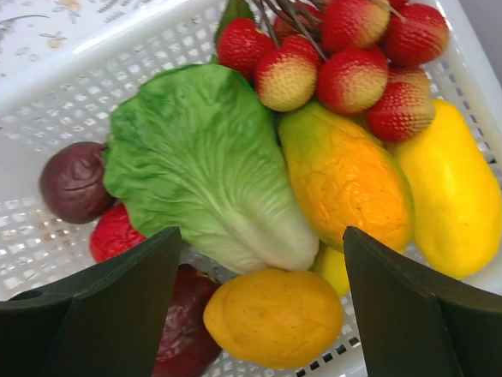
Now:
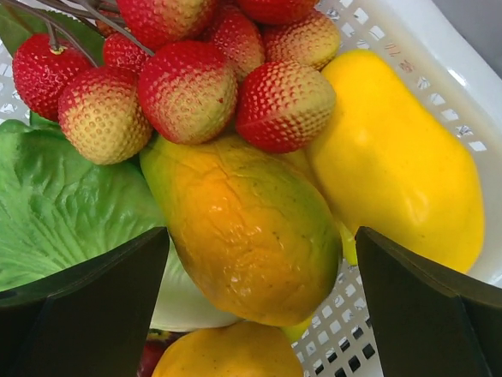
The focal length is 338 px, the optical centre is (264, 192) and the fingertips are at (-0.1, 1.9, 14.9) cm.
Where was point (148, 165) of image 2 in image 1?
[296, 121]
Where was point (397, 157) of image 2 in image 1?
[458, 170]
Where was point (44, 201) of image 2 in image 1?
[224, 118]
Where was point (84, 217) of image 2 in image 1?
[239, 141]
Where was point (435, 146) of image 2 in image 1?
[482, 171]
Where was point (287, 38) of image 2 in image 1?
[402, 76]
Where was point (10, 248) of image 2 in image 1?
[171, 147]
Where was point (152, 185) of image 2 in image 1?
[295, 136]
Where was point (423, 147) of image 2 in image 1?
[475, 170]
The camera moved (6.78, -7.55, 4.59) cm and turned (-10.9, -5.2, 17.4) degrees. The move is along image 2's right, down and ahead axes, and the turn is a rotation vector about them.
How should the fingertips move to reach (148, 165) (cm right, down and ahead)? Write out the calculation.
Match in image 1: (296, 121)
Lens distortion: small
With the camera's turn undone = (296, 121) rotated by (10.9, 5.2, -17.4) degrees = (295, 38)
Disparity in x = 295 - 148 = 147 px
Pixels from centre = 295 - 264 = 31 px
Depth = (focal length · move right - pixels from centre · move ahead) / disparity = (338 · 6.78 - 31 · 4.59) / 147 = (2291.64 - 142.29) / 147 = 2149.35 / 147 = 14.6 cm
Right of the camera = (x - centre x) · depth / focal length = (148 - 264) · 14.6 / 338 = -5.0 cm
Down from the camera = (y - centre y) · depth / focal length = (165 - 192) · 14.6 / 338 = -1.2 cm
Offset = (right, down, depth) - fingertips = (-5.0, -1.2, 14.6) - (-0.1, 1.9, 14.9) = (-4.9, -3.1, -0.3) cm
If I closed now, would that point be between the fingertips? no
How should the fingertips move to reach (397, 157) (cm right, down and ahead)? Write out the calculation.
Match in image 1: (458, 170)
Lens distortion: small
With the camera's turn undone = (458, 170) rotated by (10.9, 5.2, -17.4) degrees = (484, 32)
Disparity in y = 32 - 157 = -125 px
Pixels from centre = 32 - 192 = -160 px
Depth = (focal length · move down - pixels from centre · move ahead) / disparity = (338 · (-7.55) - (-160) · 4.59) / (-125) = (-2551.9 - (-734.4)) / (-125) = -1817.5 / (-125) = 14.5 cm
Right of the camera = (x - centre x) · depth / focal length = (397 - 264) · 14.5 / 338 = 5.7 cm
Down from the camera = (y - centre y) · depth / focal length = (157 - 192) · 14.5 / 338 = -1.5 cm
Offset = (right, down, depth) - fingertips = (5.7, -1.5, 14.5) - (-0.1, 1.9, 14.9) = (5.8, -3.4, -0.4) cm
If I closed now, would that point be between the fingertips? no
